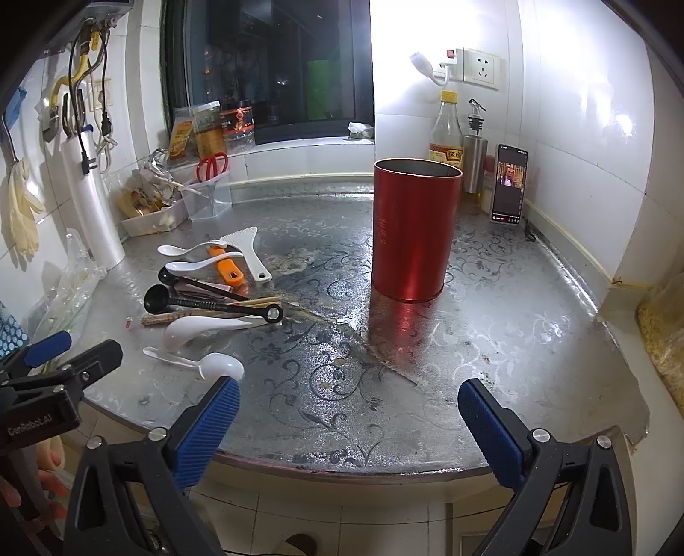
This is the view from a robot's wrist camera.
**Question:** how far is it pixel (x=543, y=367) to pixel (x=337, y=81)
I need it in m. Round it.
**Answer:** 0.71 metres

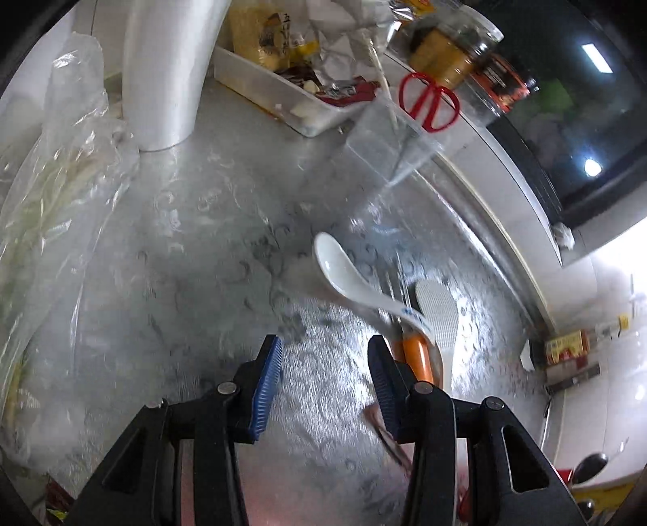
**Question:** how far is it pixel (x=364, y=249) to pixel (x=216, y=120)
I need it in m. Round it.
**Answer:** 0.20 metres

